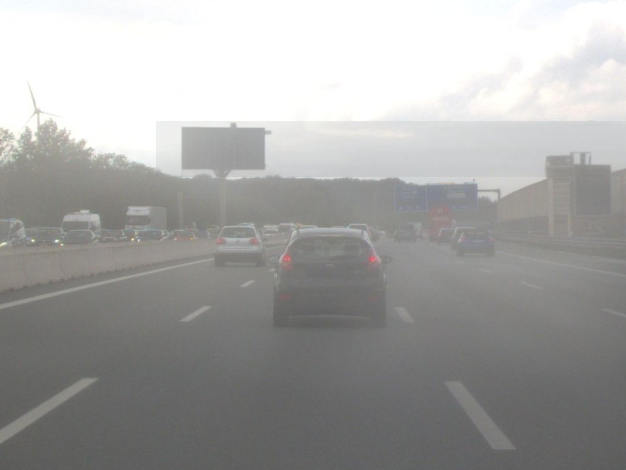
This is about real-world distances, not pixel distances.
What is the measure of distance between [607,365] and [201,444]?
874 centimetres

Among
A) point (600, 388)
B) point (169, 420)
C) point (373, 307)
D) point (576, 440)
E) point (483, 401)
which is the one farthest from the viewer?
point (373, 307)

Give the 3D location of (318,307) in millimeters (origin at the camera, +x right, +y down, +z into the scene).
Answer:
(73, 991, 28379)

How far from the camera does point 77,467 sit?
12.7 m

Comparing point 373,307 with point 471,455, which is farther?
point 373,307

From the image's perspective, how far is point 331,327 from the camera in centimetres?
2884

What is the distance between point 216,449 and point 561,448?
2323mm

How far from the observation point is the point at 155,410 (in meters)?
16.4

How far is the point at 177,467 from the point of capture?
1279 centimetres

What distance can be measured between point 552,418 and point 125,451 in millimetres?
3959

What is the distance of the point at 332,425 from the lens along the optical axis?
50.7ft

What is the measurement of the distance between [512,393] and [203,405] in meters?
2.89

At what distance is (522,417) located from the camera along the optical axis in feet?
52.7

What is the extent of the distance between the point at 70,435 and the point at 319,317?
14.4m

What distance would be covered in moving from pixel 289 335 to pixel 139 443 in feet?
44.8

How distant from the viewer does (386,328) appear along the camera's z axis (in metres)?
28.5

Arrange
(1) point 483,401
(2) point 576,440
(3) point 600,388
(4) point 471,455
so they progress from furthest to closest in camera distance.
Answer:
(3) point 600,388 → (1) point 483,401 → (2) point 576,440 → (4) point 471,455

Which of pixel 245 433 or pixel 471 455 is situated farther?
pixel 245 433

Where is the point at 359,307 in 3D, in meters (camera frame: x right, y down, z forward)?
(0.64, 1.00, 28.35)

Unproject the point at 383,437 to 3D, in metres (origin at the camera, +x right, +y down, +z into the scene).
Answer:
(0.50, 1.42, 14.53)

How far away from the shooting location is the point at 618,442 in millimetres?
14313

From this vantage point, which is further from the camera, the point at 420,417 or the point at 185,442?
the point at 420,417

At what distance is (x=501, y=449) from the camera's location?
13.8 metres
